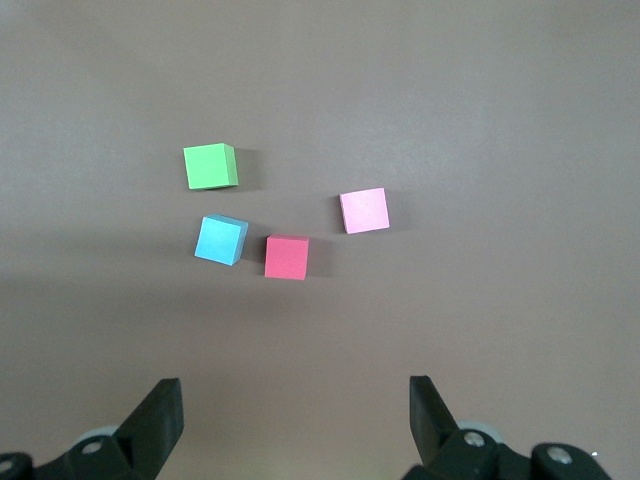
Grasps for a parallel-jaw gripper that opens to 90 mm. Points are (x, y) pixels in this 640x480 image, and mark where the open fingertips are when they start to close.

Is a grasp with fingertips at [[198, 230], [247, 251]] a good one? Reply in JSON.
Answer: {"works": true}

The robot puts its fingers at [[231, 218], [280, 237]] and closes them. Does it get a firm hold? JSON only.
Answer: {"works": false, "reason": "finger_hits_object"}

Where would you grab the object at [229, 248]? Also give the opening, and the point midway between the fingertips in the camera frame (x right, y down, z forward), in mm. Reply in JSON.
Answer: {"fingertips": [[199, 231], [248, 245]], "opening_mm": 80, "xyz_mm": [-154, -5, 603]}

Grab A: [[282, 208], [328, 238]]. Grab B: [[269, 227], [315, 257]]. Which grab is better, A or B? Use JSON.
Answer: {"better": "B", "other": "misses"}

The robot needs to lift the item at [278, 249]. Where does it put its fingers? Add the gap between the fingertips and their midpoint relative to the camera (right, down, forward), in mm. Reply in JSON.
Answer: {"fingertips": [[262, 253], [313, 257]], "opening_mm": 80, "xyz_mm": [-53, 22, 605]}

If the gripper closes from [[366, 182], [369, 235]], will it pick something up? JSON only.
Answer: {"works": true}

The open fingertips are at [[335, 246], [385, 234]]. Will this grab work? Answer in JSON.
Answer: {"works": false, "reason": "slips"}

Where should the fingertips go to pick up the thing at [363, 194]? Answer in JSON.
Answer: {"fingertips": [[336, 214], [390, 205]]}

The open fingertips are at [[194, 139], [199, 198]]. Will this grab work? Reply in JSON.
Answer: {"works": true}

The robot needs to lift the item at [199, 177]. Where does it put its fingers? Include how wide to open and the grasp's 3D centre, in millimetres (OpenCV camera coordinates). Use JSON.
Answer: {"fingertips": [[207, 143], [214, 192]], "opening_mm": 73, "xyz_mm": [-169, -112, 587]}

